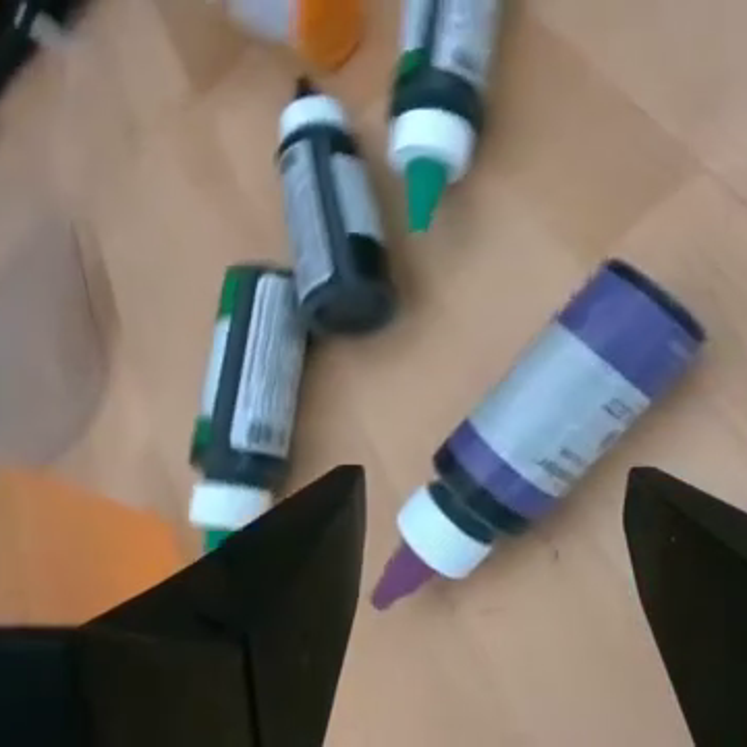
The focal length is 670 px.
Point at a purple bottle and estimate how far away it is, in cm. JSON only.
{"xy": [540, 436], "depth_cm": 17.2}
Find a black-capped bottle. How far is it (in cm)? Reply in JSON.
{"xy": [330, 231], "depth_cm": 23.6}
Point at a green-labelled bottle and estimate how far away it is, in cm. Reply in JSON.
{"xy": [243, 395], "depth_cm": 23.6}
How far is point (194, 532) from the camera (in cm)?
27.4
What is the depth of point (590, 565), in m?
0.191
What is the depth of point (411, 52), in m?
0.237
